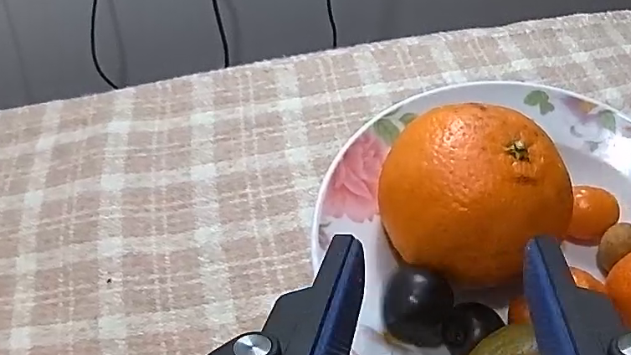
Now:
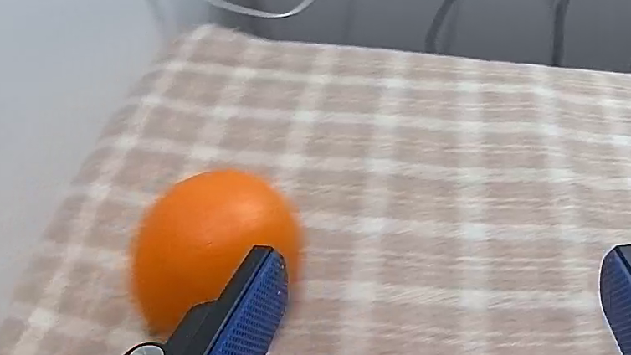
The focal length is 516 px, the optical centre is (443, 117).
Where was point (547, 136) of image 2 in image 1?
[106, 191]
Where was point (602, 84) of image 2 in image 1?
[203, 90]
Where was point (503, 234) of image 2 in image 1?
[44, 338]
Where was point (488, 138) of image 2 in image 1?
[46, 210]
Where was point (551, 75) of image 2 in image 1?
[138, 98]
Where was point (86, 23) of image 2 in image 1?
out of view
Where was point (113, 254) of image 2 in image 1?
out of view
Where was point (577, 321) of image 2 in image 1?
out of view
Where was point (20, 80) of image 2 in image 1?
out of view
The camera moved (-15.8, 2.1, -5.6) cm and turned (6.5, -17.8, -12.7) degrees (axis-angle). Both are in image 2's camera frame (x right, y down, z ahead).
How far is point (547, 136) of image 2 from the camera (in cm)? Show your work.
Match in image 1: (106, 191)
Lens distortion: too large to triangulate
Depth ~ 29.9 cm
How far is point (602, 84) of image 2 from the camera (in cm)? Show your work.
Match in image 1: (203, 90)
Lens distortion: too large to triangulate
Depth ~ 35.4 cm
